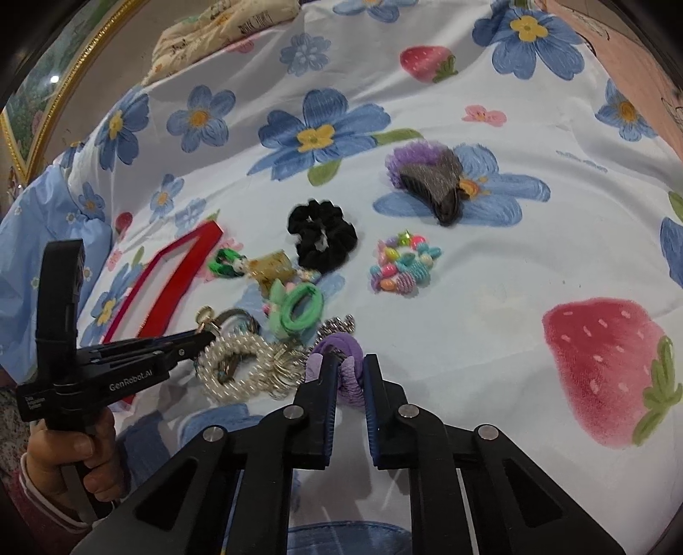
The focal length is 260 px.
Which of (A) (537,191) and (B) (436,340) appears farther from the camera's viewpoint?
(A) (537,191)

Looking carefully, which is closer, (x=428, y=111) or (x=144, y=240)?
(x=428, y=111)

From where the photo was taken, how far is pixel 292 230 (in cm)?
25.2

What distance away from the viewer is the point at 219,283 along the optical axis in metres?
0.28

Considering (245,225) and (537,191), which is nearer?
(537,191)

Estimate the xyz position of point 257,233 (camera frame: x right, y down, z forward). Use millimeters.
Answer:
(-114, -75, 315)

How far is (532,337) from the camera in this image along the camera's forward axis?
0.12 meters

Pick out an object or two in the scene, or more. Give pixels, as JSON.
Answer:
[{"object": "purple bow hair tie", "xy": [348, 376]}]

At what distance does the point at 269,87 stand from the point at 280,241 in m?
0.42

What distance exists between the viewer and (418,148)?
0.846 feet

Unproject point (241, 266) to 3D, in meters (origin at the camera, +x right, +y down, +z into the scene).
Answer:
(-0.109, -0.027, 0.256)

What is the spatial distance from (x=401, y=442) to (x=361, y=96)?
56.6 centimetres

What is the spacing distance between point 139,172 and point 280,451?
790 millimetres

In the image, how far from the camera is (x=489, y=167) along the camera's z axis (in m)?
0.24

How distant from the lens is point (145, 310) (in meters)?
0.34

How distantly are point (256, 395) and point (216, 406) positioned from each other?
1.46 inches

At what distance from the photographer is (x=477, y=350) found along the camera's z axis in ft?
0.42

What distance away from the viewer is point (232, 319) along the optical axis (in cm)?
22.8
